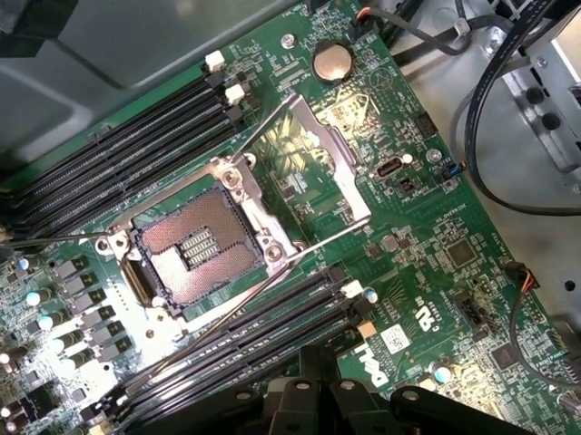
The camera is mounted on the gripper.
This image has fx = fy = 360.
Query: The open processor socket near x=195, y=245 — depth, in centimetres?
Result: 19.6 cm
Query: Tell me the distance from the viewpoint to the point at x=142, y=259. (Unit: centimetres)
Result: 19.8 cm
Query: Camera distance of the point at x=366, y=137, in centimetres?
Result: 19.3 cm
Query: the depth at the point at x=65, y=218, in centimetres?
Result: 20.1 cm
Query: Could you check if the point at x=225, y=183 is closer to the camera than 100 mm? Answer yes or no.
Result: no
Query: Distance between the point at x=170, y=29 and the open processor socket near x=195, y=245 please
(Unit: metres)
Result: 0.109 m
